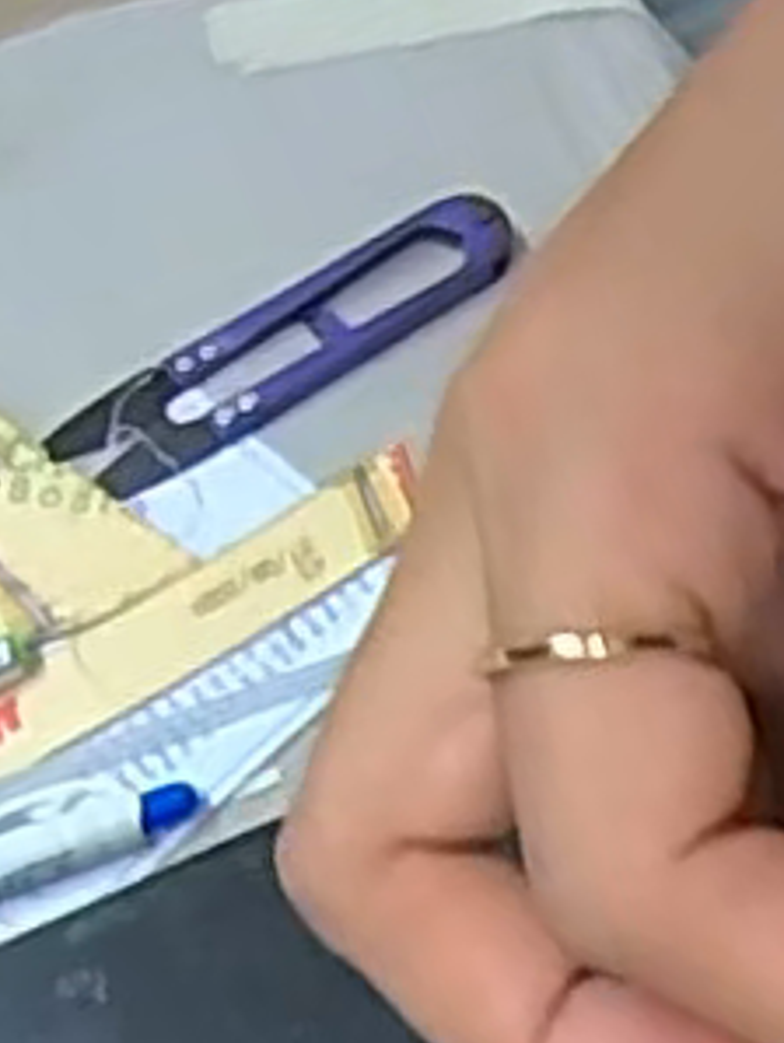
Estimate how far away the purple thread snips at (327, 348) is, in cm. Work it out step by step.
Edge pixels: (71, 466), (508, 213)
Actual size ≈ 9.4 cm
Size in pixels = sqrt((508 - 71)^2 + (466 - 213)^2) = 505 px
Focal length ≈ 2090 px
Depth = focal length * actual size / size in pixels = 2090 * 9.4 / 505 = 38.9 cm
